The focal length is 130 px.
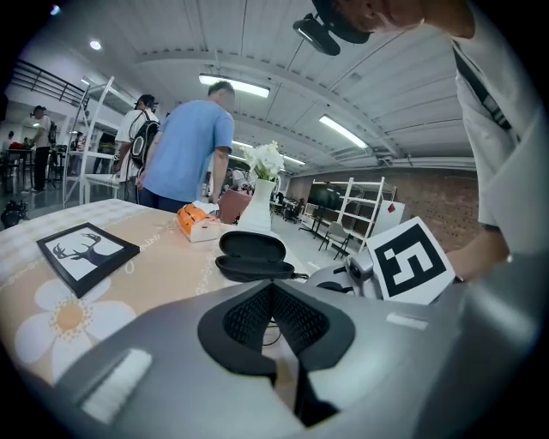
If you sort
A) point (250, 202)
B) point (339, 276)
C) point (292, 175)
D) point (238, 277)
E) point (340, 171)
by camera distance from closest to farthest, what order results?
1. point (339, 276)
2. point (238, 277)
3. point (250, 202)
4. point (340, 171)
5. point (292, 175)

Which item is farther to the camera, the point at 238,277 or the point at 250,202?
the point at 250,202

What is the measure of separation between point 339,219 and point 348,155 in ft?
6.648

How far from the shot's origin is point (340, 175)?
14.946 feet

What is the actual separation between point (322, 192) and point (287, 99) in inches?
120.74

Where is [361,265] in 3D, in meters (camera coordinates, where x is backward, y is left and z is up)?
(-0.113, -0.092, -0.050)

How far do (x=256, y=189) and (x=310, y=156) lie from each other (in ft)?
17.369

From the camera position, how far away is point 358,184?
309.7cm

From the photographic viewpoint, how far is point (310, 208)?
5.206 m

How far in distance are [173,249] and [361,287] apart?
36.3cm

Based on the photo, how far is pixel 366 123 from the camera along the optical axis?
1.846 m

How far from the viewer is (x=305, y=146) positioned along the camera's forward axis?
4014mm

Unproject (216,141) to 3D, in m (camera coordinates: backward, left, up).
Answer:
(-0.694, 0.340, 0.472)

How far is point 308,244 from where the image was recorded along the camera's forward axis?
10.888ft

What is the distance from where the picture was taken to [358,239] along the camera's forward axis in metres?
3.174

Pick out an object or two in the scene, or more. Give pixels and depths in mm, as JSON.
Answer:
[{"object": "orange box", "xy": [196, 222], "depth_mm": 318}, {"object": "case", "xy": [250, 256], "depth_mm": 300}]

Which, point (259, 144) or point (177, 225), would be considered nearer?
point (177, 225)

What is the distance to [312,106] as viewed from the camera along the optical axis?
217.1cm
